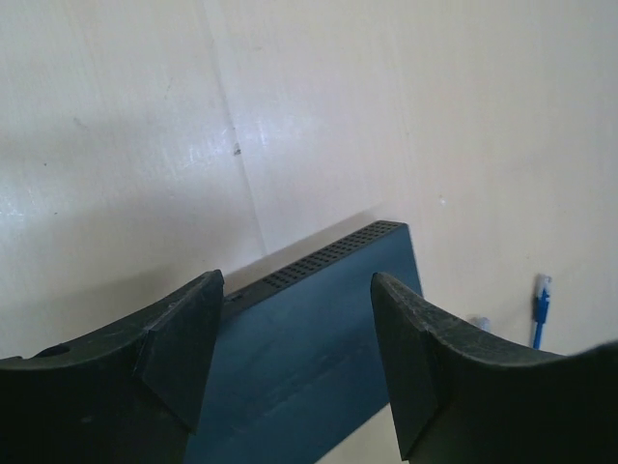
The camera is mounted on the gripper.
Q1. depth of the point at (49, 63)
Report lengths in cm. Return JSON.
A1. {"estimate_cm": 14.3}

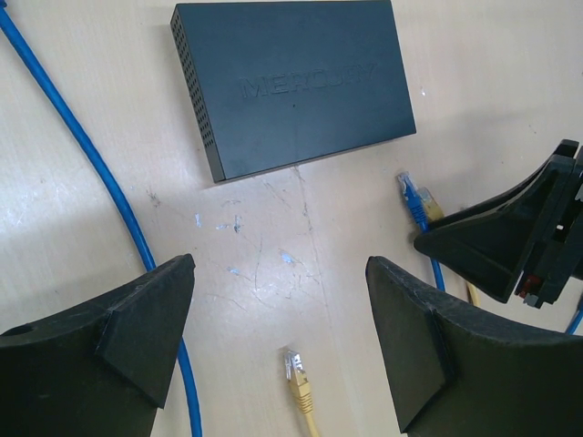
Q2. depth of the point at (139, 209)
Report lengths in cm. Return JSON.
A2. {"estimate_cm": 20.6}

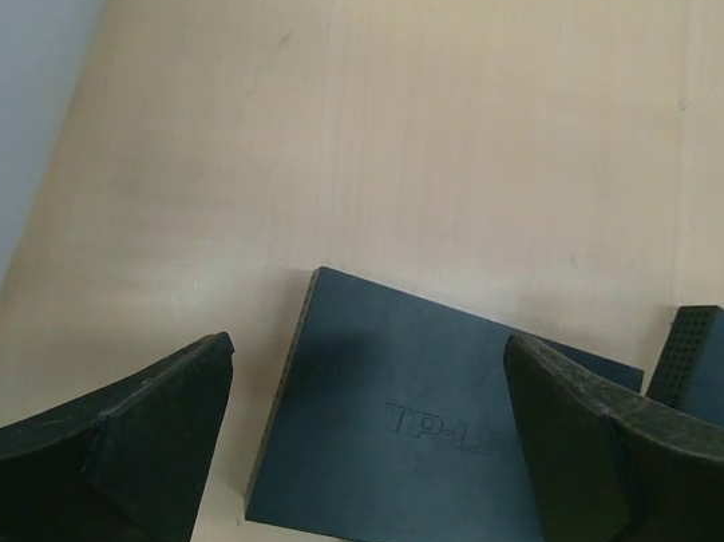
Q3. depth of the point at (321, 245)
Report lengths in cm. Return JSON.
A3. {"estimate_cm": 22.9}

